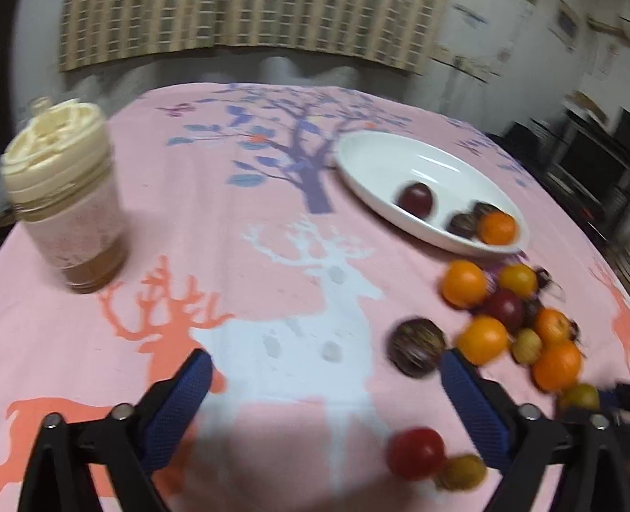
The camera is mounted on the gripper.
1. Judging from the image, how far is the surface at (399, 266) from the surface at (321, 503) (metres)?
0.189 metres.
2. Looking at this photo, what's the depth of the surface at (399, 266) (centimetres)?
23.7 centimetres.
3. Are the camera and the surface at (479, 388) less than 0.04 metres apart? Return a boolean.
False
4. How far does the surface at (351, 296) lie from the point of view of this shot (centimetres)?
20.6 centimetres.
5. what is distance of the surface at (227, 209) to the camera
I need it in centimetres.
25.1 centimetres.
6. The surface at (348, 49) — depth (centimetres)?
88.5 centimetres.
